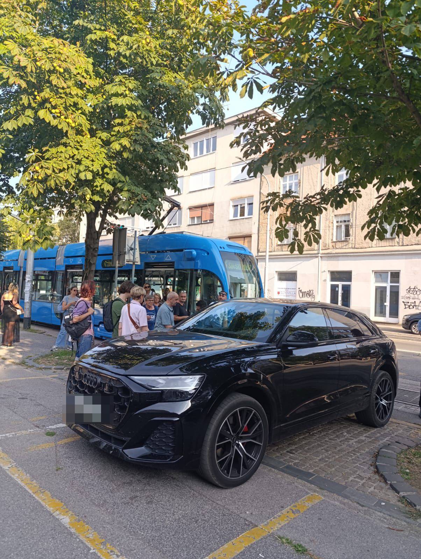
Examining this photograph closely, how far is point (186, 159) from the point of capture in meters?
11.4

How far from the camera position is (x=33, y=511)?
2969 millimetres

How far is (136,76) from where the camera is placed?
33.7 feet

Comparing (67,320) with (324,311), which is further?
(67,320)

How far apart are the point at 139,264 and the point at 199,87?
197 inches

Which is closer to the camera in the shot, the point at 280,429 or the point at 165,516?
the point at 165,516

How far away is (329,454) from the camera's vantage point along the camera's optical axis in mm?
4480

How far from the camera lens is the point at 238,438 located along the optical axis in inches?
143

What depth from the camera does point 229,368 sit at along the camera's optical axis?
11.8ft

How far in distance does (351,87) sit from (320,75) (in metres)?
0.41

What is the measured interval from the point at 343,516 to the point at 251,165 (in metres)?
3.56

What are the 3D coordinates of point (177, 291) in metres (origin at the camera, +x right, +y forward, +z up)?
(-0.84, 10.81, -0.31)

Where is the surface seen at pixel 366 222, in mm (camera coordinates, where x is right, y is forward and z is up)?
(2234, 5988, 821)

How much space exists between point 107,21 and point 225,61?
6.57 m

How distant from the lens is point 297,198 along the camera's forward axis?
19.3 feet

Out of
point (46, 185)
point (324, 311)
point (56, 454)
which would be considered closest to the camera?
point (56, 454)

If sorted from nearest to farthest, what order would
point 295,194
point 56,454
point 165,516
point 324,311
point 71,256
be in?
point 165,516
point 56,454
point 324,311
point 295,194
point 71,256

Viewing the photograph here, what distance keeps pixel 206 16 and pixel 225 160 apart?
2884 centimetres

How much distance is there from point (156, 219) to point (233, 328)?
229 inches

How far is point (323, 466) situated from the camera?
4.16 meters

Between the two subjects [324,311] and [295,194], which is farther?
[295,194]

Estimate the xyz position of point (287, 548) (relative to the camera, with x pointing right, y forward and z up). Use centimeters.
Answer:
(51, 275, -177)

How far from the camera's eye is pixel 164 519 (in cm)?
298
